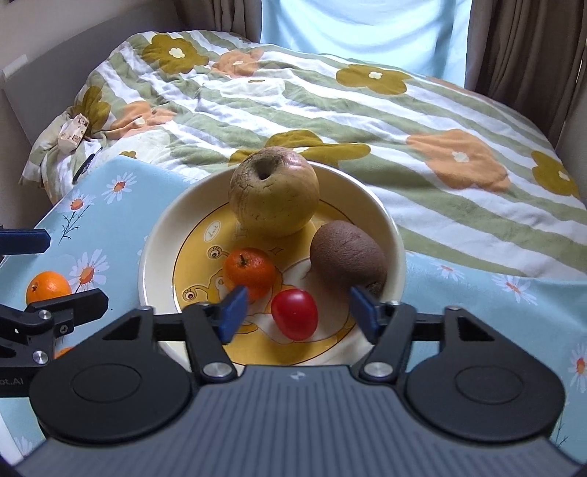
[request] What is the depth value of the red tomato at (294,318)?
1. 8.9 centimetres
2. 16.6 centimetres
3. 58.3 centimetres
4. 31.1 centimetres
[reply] 2. 16.6 centimetres
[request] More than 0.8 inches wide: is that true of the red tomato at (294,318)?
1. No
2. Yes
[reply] 2. Yes
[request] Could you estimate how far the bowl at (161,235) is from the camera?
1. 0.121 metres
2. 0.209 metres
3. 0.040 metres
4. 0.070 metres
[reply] 2. 0.209 metres
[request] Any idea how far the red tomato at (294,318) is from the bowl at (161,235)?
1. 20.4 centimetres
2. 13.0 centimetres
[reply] 2. 13.0 centimetres
